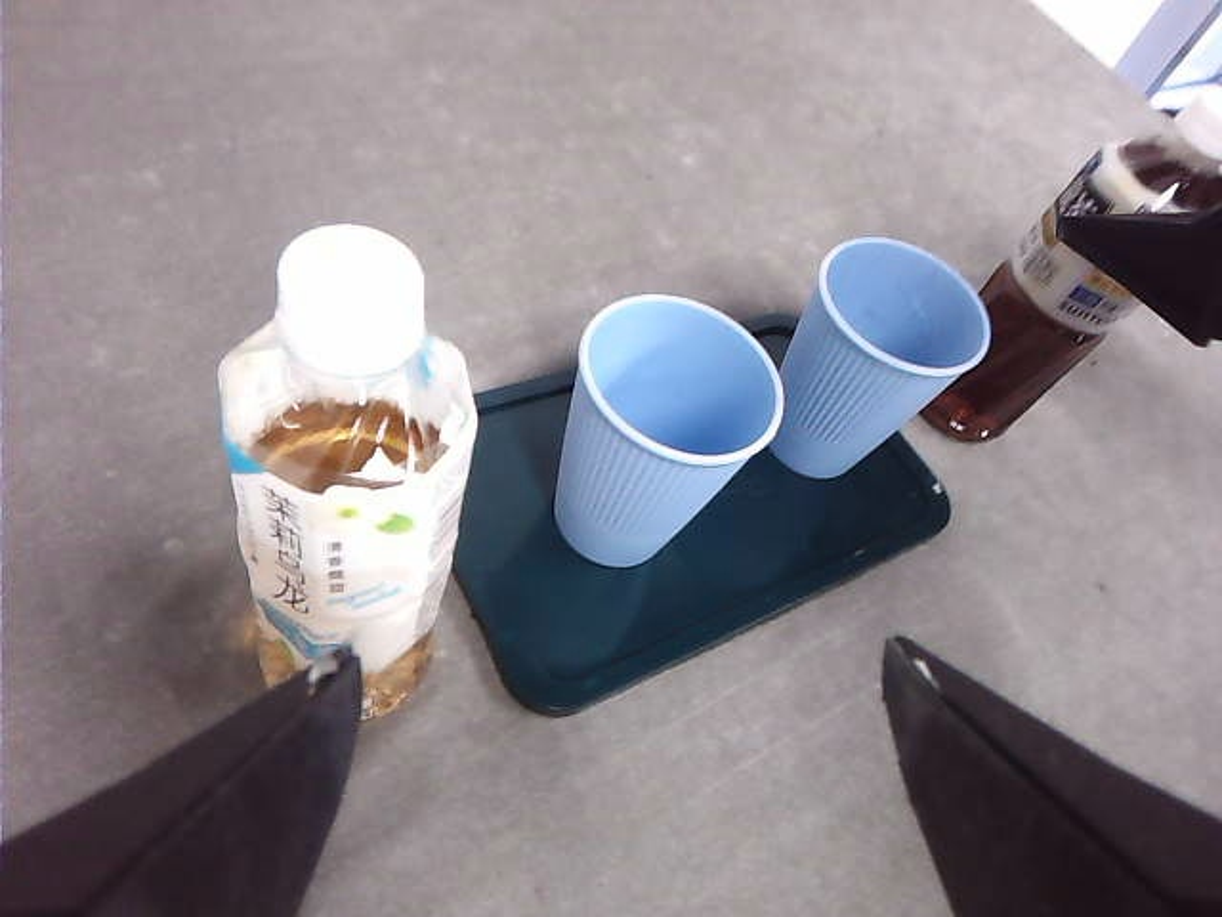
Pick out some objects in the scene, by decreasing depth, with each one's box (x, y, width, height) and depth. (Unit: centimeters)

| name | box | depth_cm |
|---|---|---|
| light blue cup | [771, 237, 218, 241] | 44.5 |
| clear plastic tea bottle | [922, 88, 300, 353] | 44.1 |
| light blue cup | [554, 294, 229, 273] | 38.7 |
| dark green tray | [454, 371, 497, 343] | 38.0 |
| clear plastic tea bottle | [220, 225, 255, 491] | 20.4 |

